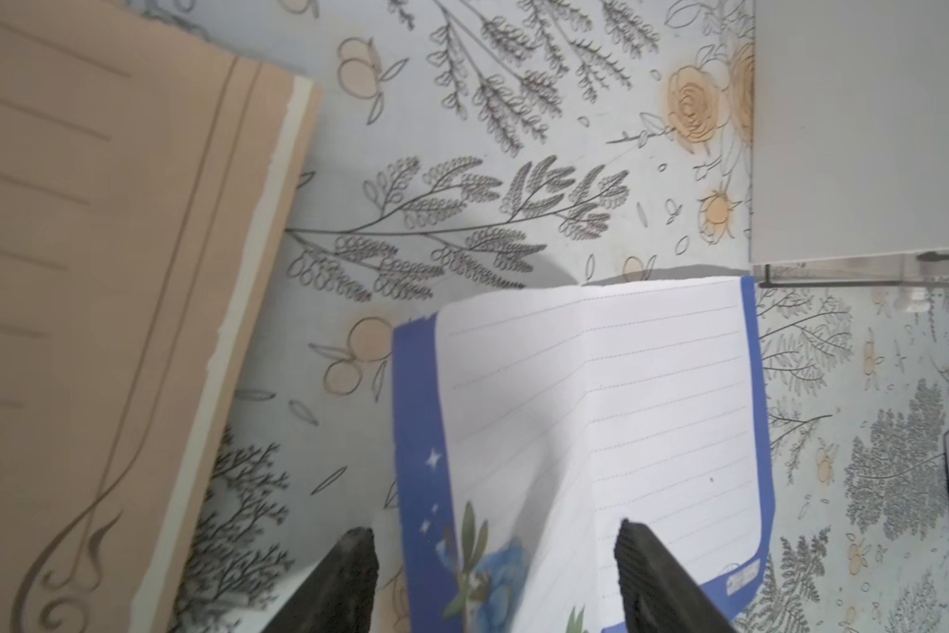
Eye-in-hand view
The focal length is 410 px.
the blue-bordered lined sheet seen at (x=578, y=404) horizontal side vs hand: Right
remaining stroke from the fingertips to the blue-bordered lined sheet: 4 centimetres
